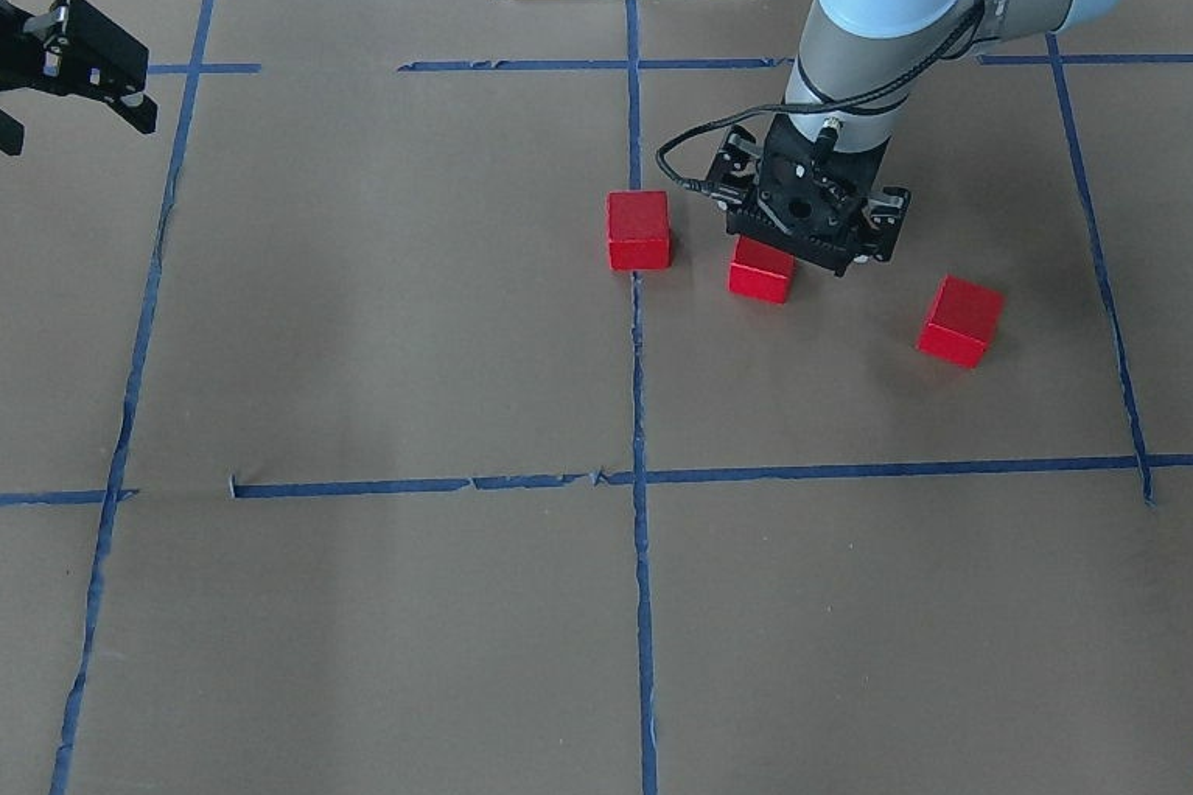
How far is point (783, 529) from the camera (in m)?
0.823
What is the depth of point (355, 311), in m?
0.885
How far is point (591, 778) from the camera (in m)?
0.747
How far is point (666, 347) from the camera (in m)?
0.880
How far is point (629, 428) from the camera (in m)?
0.850
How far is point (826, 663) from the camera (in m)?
0.784
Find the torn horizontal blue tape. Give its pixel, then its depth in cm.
(352, 487), 82.0 cm
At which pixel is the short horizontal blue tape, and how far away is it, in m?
(14, 497), 0.809 m
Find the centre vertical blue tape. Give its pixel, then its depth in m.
(647, 679), 0.776 m
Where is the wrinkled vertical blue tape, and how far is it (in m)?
(1066, 115), 0.997 m
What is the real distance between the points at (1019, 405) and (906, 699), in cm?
25.6
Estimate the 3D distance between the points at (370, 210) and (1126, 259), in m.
0.655
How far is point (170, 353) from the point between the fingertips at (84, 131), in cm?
23.4
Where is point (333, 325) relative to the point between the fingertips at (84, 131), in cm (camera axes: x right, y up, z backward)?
8.4, -11.7, -20.4
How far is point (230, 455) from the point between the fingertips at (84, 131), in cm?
26.8
